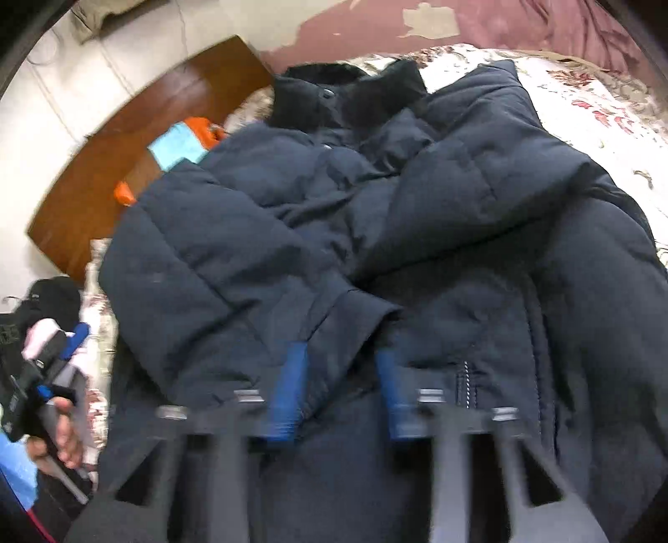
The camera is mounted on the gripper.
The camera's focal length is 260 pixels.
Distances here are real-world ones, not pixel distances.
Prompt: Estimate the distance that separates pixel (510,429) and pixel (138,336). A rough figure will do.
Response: 19 cm

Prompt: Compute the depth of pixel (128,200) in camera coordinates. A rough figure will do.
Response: 68 cm

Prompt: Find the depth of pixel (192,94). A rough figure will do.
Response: 82 cm

